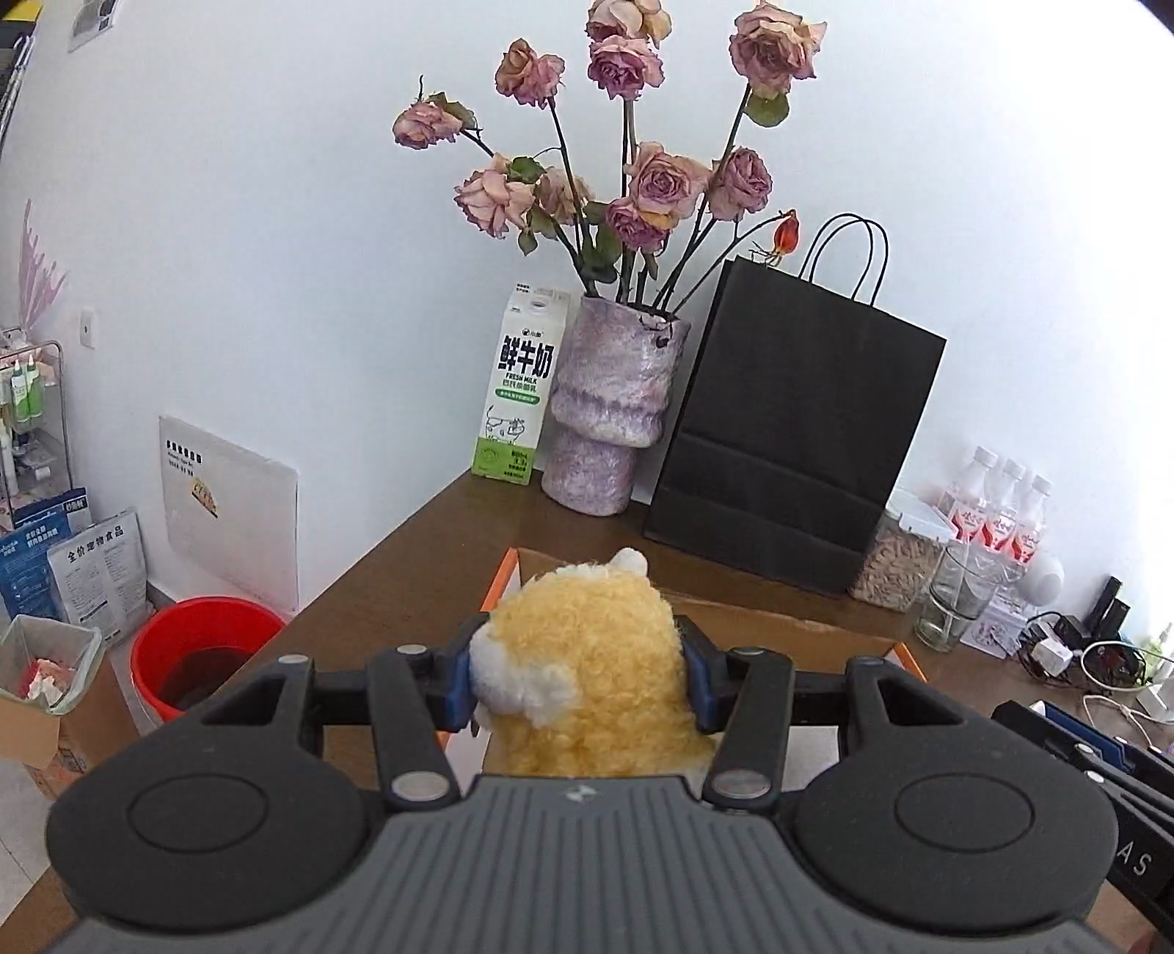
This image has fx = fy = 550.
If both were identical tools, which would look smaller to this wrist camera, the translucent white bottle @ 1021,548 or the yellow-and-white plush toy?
the translucent white bottle

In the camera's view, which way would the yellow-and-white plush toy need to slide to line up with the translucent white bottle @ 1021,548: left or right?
right

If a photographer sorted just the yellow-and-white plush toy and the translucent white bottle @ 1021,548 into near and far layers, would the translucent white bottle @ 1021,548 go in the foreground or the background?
the background

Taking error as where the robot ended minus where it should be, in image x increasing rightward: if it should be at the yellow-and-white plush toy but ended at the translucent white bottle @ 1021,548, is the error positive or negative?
positive

